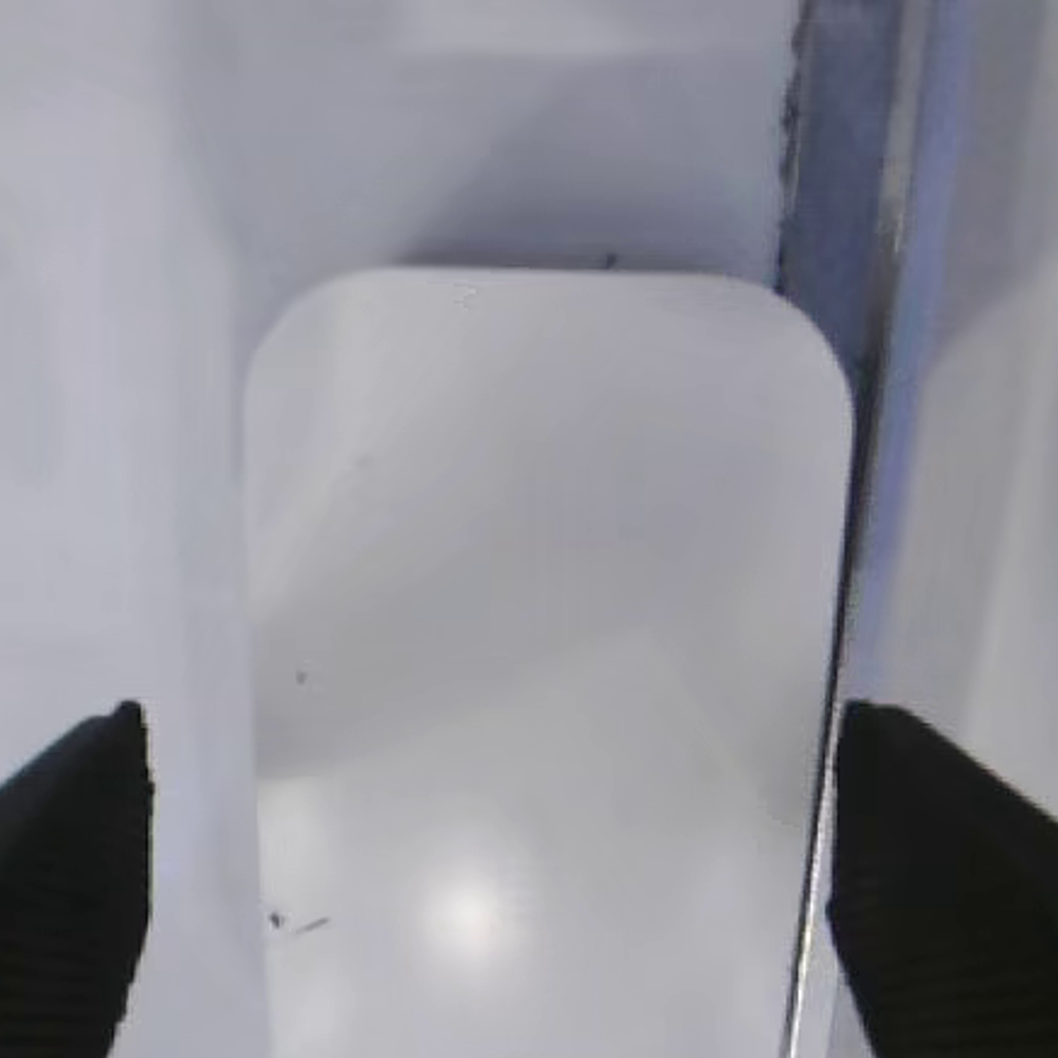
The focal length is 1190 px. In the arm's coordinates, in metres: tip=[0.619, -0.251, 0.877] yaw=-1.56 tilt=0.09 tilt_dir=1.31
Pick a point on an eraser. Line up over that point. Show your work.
Eraser: pixel (539, 532)
Spot straight below the gripper: (487, 760)
Offset right in the image ≈ 0.004 m
Offset up in the image ≈ 0.025 m
Image right, in the arm's axes = (cos(yaw), sin(yaw)) = (cos(-1.56), sin(-1.56)) = (0.011, -1.000)
Image up, in the arm's axes = (-sin(yaw), cos(yaw)) = (1.000, 0.011)
Move = offset right * image right + offset up * image up = 0.004 * (0.011, -1.000) + 0.025 * (1.000, 0.011) = (0.025, -0.004) m
New position = tip + move = (0.619, -0.251) + (0.025, -0.004) = (0.644, -0.255) m
Length of the move = sqrt(0.025^2 + (-0.004)^2) = 0.025 m
Lined up already (within 0.02 m)? 0.025 >= 0.02, so no
